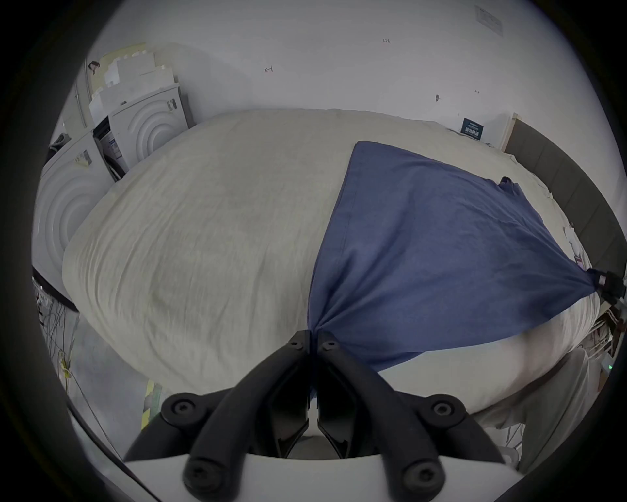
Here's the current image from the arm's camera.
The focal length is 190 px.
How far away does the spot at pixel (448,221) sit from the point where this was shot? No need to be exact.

10 inches

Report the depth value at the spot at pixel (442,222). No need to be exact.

9 inches

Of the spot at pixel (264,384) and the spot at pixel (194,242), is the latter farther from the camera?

yes

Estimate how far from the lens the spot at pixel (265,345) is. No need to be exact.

6 inches

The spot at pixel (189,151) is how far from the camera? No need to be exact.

18 inches

